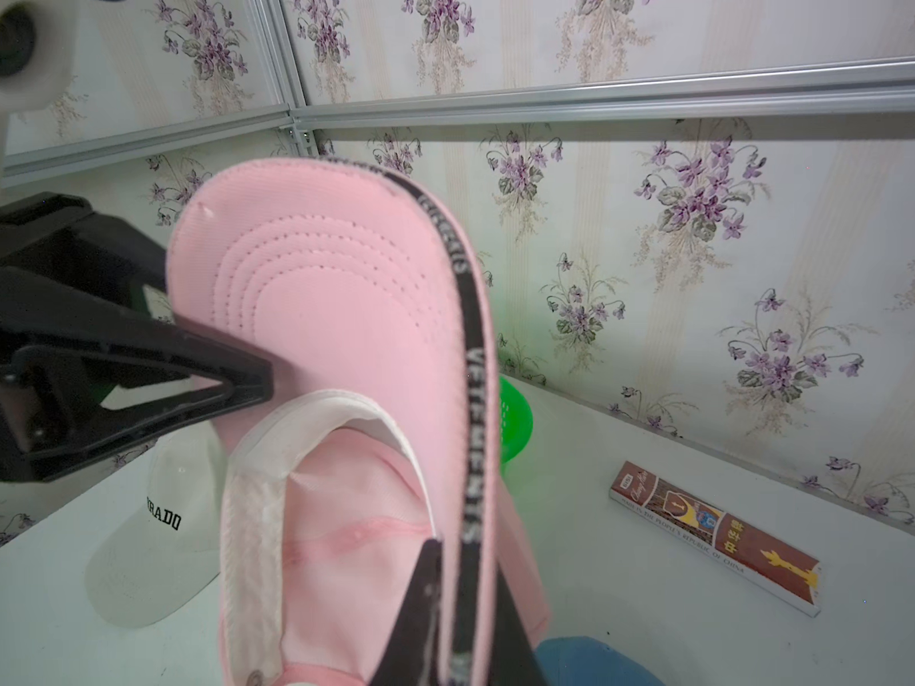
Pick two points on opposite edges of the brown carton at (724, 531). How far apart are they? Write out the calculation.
True span ≈ 5.0 cm
Edges: (710, 555), (734, 515)
Apparent span = sqrt((734 - 710)^2 + (555 - 515)^2) = 47 px
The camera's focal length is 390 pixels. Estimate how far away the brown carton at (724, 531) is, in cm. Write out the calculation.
Distance from the camera = focal length * true span / apparent span = 390 * 5.0 / 47 = 41.5 cm
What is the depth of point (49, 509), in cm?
57.7
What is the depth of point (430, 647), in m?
0.064
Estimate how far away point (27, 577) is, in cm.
46.7
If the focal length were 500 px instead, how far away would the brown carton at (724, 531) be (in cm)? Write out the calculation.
Distance from the camera = focal length * true span / apparent span = 500 * 5.0 / 47 = 53.2 cm
